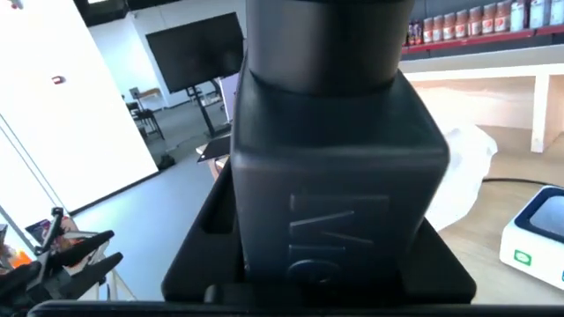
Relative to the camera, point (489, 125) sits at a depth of 26.3 in.
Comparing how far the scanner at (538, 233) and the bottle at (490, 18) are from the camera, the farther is the bottle.
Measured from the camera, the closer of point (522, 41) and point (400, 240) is point (400, 240).
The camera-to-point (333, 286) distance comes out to 2.8 in.
